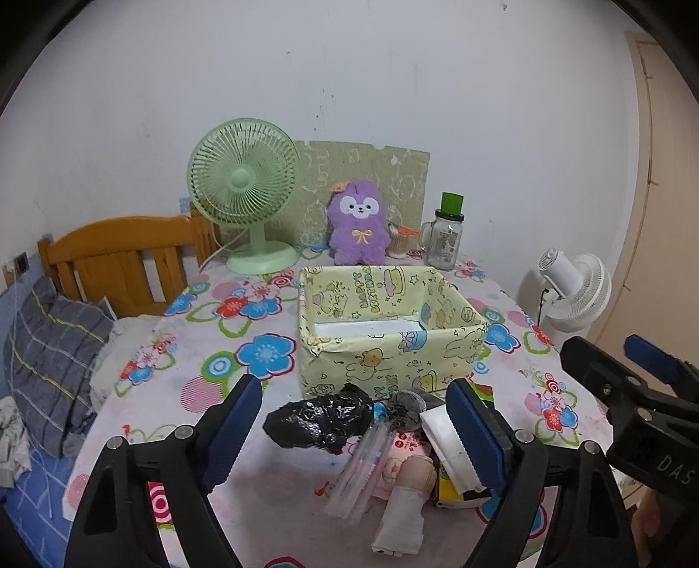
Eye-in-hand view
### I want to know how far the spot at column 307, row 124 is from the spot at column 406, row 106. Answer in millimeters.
Around 256 mm, point to point.

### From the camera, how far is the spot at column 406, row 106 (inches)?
21.4 in or so.

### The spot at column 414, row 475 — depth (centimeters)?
19.2 cm or so.

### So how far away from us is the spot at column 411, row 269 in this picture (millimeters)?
379 mm or so.

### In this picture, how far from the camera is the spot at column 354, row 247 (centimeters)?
58.7 cm.

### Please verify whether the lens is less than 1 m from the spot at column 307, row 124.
Yes.

